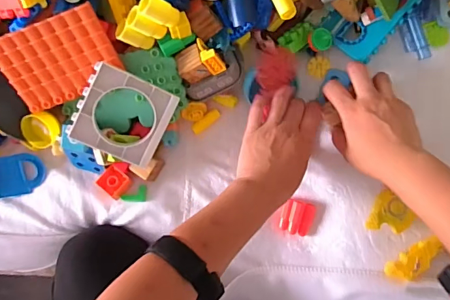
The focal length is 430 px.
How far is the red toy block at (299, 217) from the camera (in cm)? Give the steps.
Opposite edges: (302, 199), (291, 234)
Physical span: about 4.6 cm
Span in pixels = sqrt((302 - 291)^2 + (234 - 199)^2) = 37 px
Distance = focal length * physical span / span in pixels = 430 * 4.6 / 37 = 53.5 cm
